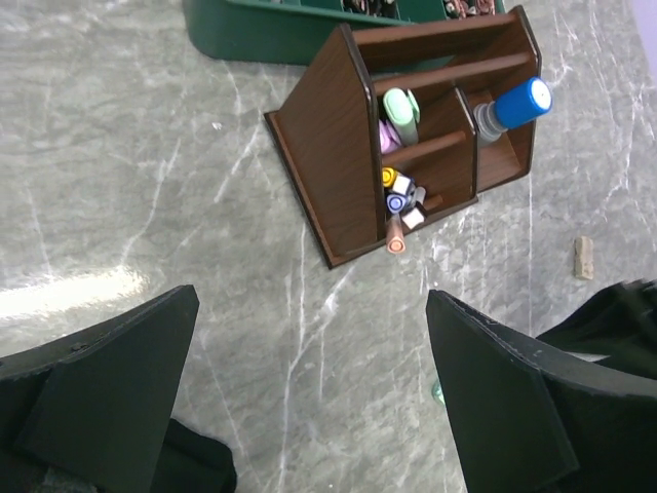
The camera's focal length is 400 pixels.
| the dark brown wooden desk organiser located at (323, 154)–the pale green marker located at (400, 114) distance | 7.4 centimeters |
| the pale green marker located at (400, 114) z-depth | 24.4 centimeters |
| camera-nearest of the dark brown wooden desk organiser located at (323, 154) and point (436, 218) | the dark brown wooden desk organiser located at (323, 154) |
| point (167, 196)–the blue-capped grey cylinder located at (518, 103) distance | 27.3 centimeters |
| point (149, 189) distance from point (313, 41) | 18.3 centimeters |
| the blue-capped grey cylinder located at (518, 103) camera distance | 29.2 centimeters |
